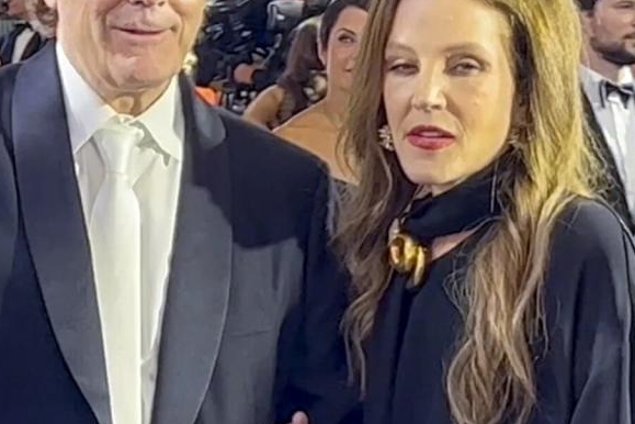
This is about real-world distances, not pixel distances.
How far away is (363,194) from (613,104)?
211 cm

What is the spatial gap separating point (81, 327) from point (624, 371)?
0.54 metres

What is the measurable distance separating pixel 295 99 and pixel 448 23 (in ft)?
11.8

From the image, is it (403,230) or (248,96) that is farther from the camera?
(248,96)

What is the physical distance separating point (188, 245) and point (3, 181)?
201mm

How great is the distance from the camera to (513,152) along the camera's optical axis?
6.20ft

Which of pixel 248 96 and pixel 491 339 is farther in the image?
pixel 248 96

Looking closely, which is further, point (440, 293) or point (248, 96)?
point (248, 96)

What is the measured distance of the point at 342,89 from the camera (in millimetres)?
4229

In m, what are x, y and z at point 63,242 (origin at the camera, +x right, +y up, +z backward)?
(-0.26, -0.03, -1.81)

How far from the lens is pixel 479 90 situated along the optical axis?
1.85 meters

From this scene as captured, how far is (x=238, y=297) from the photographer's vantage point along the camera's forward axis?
1871mm

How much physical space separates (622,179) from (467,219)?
200cm

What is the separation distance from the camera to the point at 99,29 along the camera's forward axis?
1807mm

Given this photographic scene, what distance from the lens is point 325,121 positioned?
418cm

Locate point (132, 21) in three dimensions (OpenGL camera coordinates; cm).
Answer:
(-19, 19, -179)

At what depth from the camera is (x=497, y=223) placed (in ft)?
6.09

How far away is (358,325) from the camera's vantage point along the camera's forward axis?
1.90 meters

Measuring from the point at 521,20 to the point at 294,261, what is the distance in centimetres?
35

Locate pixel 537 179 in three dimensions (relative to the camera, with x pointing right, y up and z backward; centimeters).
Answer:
(23, 3, -186)

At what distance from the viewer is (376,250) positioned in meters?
1.92
